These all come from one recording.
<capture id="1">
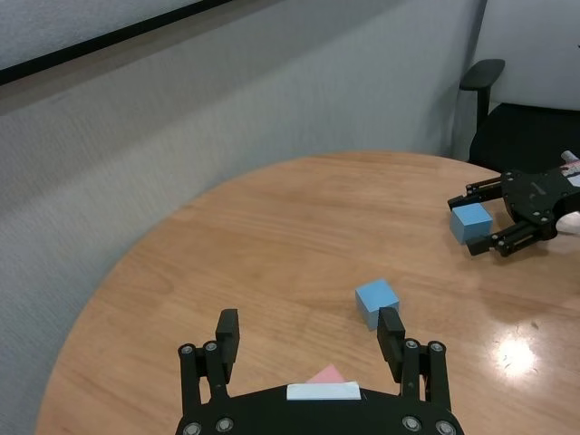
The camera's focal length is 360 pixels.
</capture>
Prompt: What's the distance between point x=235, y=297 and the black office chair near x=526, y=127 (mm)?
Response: 1134 mm

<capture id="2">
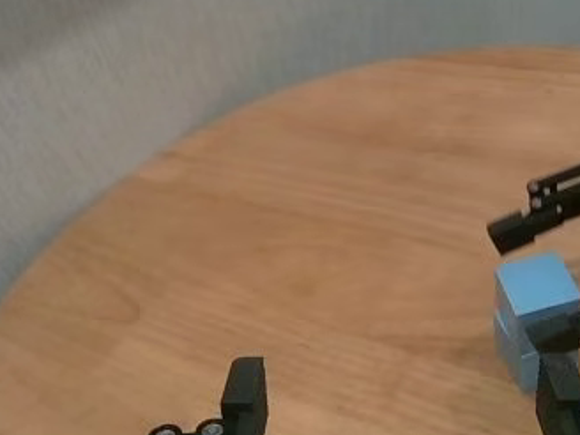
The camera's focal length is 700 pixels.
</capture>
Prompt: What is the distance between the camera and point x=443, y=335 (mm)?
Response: 366 mm

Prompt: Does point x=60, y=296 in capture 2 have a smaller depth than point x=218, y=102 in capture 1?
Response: Yes

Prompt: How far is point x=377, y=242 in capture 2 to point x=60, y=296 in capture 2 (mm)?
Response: 207 mm

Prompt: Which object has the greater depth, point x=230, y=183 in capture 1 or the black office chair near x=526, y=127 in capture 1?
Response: The black office chair near x=526, y=127 in capture 1

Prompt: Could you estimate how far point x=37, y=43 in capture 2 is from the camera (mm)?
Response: 463 mm

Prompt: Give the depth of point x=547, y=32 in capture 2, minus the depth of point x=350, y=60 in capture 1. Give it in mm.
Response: 182 mm

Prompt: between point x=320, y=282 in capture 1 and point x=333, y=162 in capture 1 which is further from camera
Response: Point x=333, y=162 in capture 1

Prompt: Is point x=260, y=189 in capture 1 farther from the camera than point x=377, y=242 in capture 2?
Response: Yes

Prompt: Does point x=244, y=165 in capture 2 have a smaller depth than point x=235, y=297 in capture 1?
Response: No

